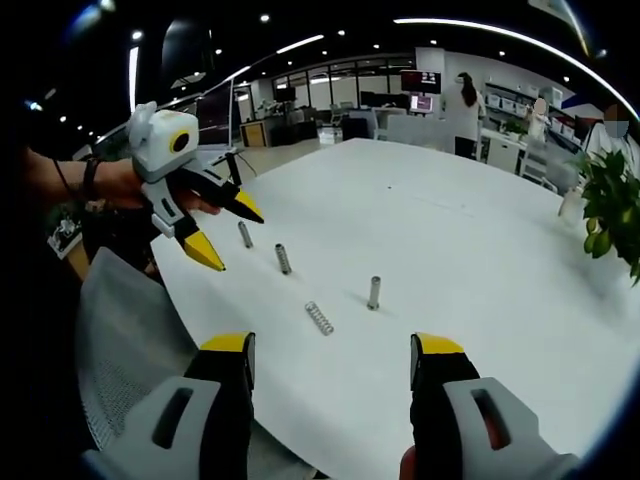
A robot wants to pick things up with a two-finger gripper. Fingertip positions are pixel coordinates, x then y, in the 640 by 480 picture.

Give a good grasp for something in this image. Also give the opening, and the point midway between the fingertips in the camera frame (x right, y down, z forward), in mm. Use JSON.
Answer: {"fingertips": [[268, 257], [300, 263]], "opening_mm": 61, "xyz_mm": [-72, 26, 337]}

